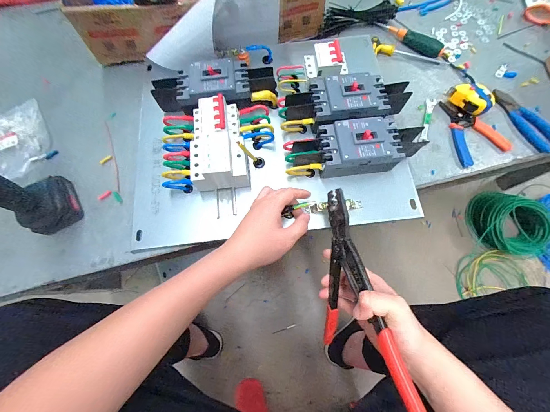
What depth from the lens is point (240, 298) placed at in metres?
0.775

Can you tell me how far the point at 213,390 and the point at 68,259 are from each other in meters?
0.553

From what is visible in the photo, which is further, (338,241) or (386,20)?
(386,20)

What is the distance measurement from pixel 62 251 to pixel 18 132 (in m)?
0.256

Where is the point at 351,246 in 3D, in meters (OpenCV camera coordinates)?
(0.101, 0.054, 0.325)

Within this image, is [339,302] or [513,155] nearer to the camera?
[339,302]

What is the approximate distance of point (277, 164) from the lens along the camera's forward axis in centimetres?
46.7

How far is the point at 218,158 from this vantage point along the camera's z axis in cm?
37.6

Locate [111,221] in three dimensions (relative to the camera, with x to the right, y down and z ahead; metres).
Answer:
(-0.280, 0.027, 0.420)

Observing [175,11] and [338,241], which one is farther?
[175,11]

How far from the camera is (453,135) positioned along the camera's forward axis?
1.604ft

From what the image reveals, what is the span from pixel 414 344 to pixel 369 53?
559mm

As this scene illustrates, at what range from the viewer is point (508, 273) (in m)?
0.821

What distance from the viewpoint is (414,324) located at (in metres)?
0.272

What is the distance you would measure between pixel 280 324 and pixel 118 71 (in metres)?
0.788

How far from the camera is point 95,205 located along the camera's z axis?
0.428 m

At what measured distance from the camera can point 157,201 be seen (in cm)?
42.4

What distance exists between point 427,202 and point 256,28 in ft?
2.574

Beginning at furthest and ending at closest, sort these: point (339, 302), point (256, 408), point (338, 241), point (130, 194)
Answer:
point (256, 408) > point (130, 194) > point (339, 302) > point (338, 241)

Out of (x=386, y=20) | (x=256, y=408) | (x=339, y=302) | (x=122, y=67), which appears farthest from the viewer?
(x=256, y=408)

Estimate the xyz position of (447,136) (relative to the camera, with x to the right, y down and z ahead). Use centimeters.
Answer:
(34.4, -13.9, 48.8)

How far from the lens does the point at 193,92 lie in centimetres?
42.7

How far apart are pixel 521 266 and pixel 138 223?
44.98 inches
